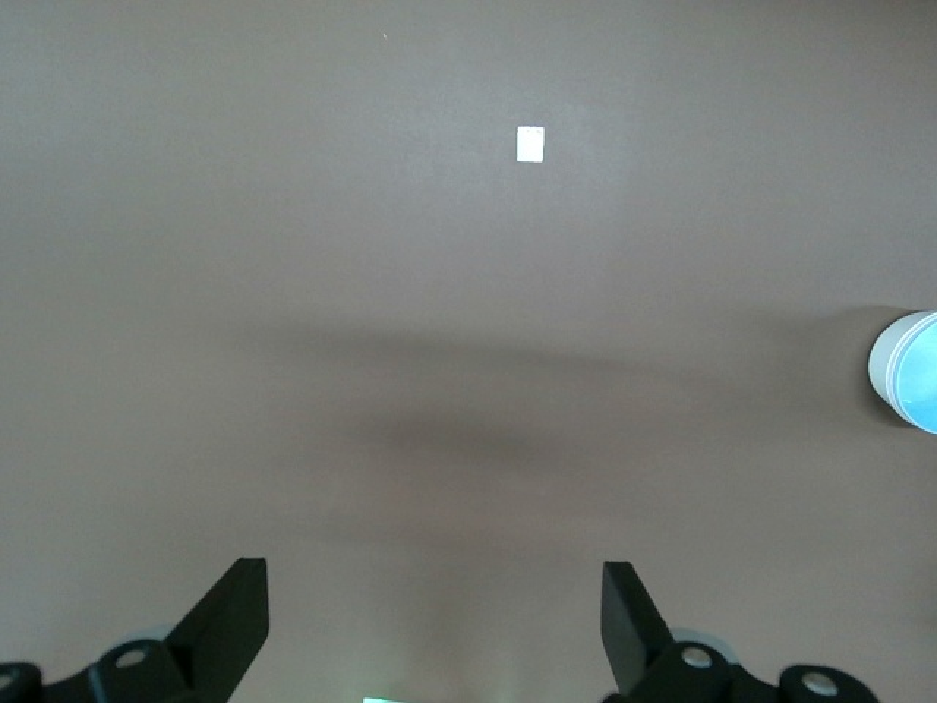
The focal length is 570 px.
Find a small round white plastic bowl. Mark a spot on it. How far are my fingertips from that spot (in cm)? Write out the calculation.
Where the fingertips would meet: at (437, 572), depth: about 16.4 cm
Small round white plastic bowl: at (902, 359), depth: about 54.0 cm
Ahead = object depth - fingertip depth = 54.0 - 16.4 = 37.6 cm
Right of the fingertips: about 42.3 cm
Down from the fingertips: about -6.1 cm
Total distance = sqrt(ahead^2 + right^2 + down^2) = sqrt(37.6^2 + 42.3^2 + (-6.1)^2) = 56.9 cm
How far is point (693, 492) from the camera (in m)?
0.617
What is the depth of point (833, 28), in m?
0.509
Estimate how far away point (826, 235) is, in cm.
55.1
